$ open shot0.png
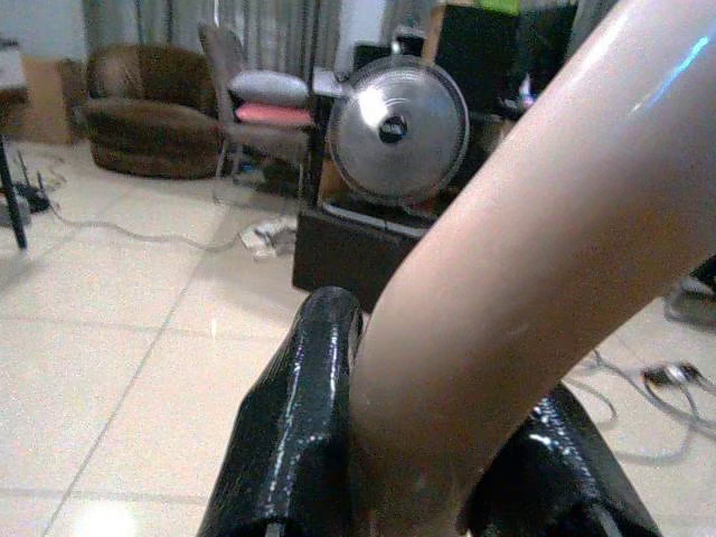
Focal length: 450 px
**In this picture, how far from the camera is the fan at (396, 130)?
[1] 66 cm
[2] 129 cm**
2

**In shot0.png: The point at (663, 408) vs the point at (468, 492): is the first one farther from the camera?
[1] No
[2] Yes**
2

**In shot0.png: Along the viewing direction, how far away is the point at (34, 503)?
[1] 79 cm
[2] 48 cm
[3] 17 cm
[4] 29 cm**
1

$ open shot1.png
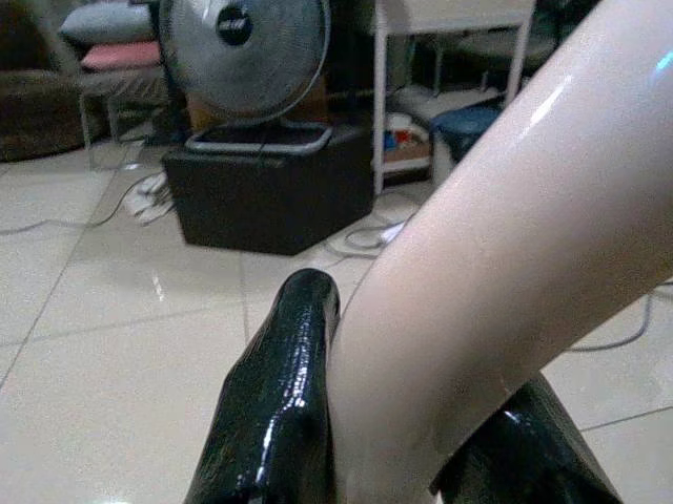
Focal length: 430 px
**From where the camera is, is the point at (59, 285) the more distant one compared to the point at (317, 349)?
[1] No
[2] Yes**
2

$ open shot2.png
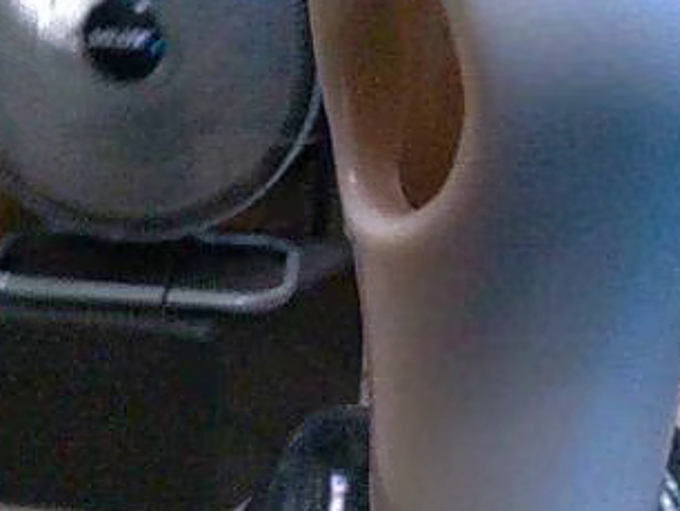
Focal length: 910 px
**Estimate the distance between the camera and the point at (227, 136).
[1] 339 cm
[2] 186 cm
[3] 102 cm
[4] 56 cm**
3

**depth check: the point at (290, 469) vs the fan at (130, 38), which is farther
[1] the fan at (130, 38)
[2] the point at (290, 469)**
1

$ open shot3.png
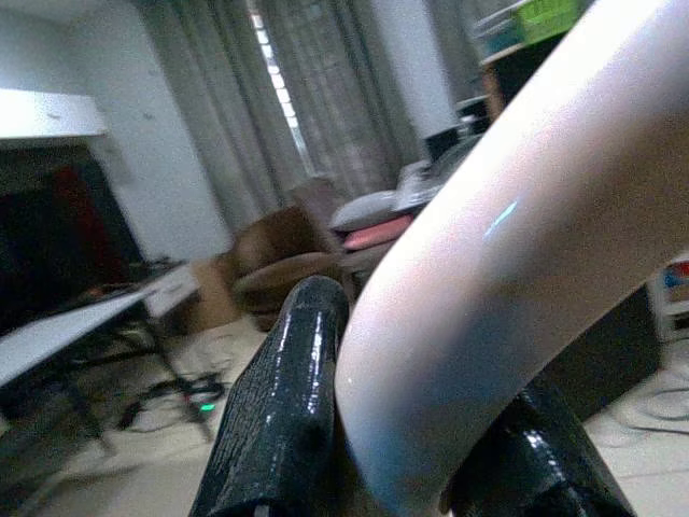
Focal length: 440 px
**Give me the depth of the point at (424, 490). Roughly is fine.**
6 cm.

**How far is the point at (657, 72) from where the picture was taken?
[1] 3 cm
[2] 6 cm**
2

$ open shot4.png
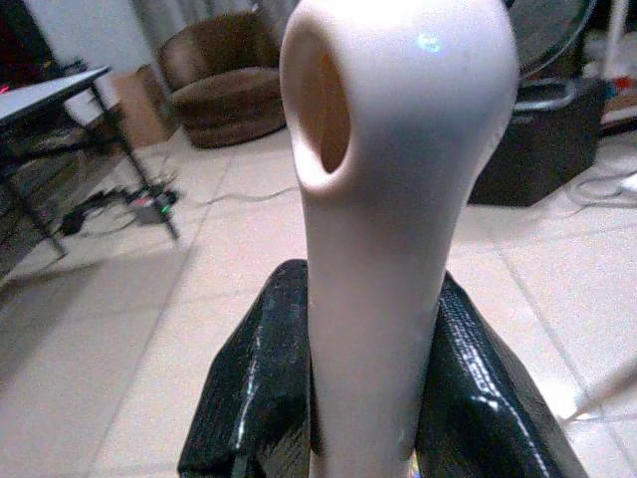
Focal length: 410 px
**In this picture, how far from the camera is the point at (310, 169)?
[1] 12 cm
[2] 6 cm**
2

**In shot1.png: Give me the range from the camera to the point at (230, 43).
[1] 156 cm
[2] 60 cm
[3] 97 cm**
3

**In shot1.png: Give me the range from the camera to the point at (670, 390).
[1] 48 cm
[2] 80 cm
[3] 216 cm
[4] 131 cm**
2

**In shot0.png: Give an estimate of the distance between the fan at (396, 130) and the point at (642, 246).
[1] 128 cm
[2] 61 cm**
1

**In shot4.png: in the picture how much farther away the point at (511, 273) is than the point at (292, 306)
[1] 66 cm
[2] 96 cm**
2

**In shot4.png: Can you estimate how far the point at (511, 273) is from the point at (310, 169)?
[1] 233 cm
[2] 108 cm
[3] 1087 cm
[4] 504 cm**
2

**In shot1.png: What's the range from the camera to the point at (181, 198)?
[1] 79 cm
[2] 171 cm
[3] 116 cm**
3

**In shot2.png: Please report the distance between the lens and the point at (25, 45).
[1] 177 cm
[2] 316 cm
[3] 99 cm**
3

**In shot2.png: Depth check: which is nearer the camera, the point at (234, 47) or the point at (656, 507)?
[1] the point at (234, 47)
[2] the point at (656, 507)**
2

